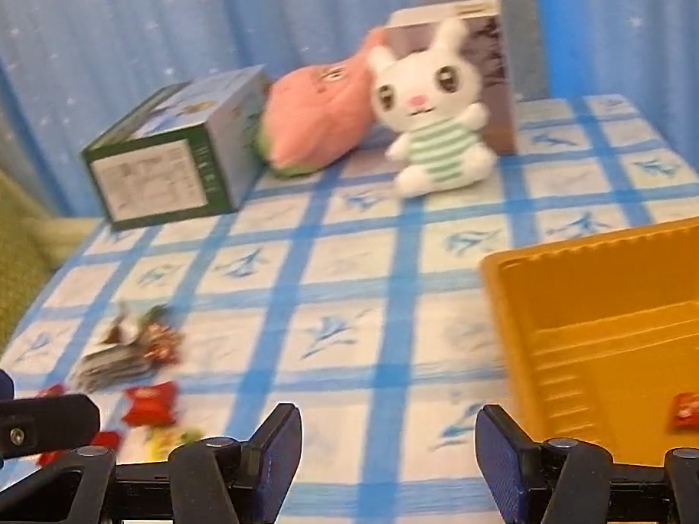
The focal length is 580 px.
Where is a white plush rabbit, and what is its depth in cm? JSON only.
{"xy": [426, 94], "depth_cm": 58.8}
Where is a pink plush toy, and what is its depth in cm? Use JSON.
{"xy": [319, 111], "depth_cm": 69.4}
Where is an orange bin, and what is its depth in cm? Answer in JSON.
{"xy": [609, 325], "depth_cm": 43.2}
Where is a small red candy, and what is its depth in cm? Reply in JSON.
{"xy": [149, 401], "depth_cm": 43.3}
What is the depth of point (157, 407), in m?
0.43
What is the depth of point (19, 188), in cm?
135.1
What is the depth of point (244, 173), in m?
0.74
